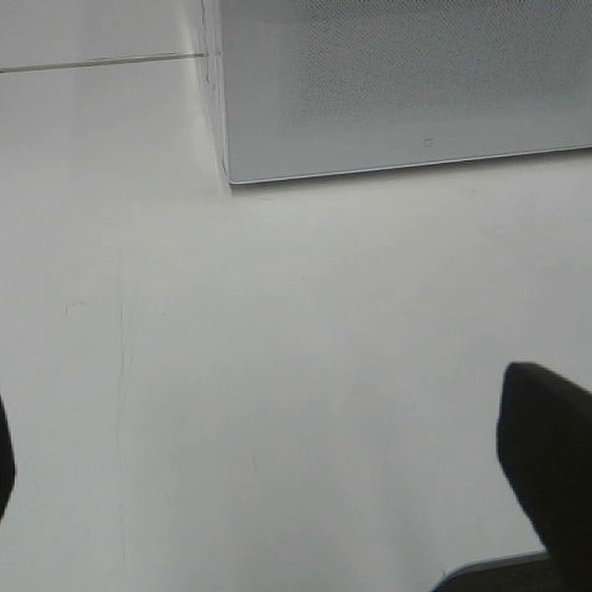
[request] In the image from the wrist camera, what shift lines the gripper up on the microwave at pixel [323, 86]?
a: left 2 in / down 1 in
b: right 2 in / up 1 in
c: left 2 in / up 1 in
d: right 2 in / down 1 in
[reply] b
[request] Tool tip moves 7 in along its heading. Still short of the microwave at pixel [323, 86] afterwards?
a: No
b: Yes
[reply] b
